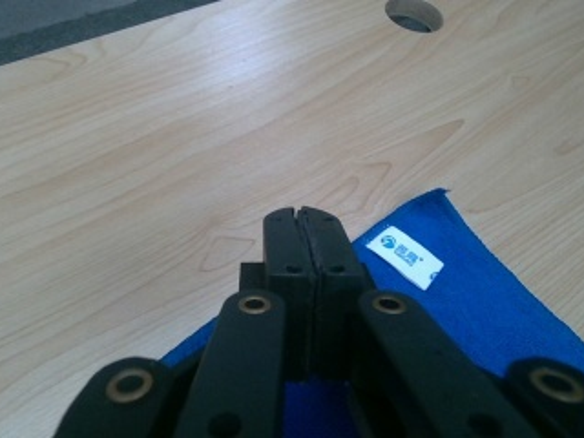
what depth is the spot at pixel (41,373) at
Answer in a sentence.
I'd estimate 15.3 cm.

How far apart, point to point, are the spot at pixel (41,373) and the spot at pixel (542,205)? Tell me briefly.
27.8 cm

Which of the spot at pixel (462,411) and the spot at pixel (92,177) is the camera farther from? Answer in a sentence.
The spot at pixel (92,177) lies farther out.

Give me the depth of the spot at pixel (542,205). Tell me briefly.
Roughly 24.8 cm.

